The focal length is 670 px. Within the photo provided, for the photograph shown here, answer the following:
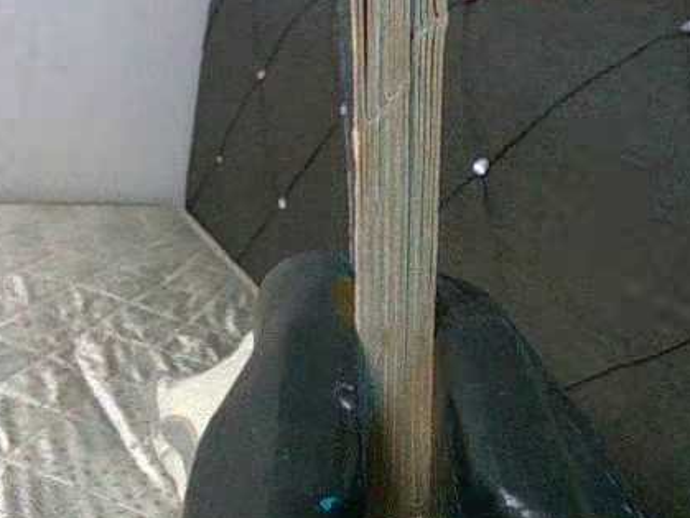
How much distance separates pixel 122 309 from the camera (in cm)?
100.1

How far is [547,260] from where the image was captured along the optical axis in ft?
2.148

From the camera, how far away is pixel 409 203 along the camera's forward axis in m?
0.072

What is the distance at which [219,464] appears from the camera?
0.207 feet

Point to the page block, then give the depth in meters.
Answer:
(396, 152), 0.072 meters

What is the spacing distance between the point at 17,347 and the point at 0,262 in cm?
25.3

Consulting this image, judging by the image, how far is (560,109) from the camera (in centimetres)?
64.5

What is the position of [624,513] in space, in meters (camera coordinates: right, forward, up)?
(0.025, 0.061, -0.023)

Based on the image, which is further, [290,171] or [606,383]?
[290,171]

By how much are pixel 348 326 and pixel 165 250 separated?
1.187m

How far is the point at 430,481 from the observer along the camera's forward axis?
74mm

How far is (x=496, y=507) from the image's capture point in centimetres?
6.0

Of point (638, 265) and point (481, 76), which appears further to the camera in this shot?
point (481, 76)

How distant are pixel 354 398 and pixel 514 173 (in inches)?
25.65

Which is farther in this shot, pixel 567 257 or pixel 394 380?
pixel 567 257

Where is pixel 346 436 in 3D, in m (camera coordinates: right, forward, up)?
(0.000, 0.063, -0.017)

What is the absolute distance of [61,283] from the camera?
3.377 ft

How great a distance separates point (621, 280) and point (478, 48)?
0.307 metres
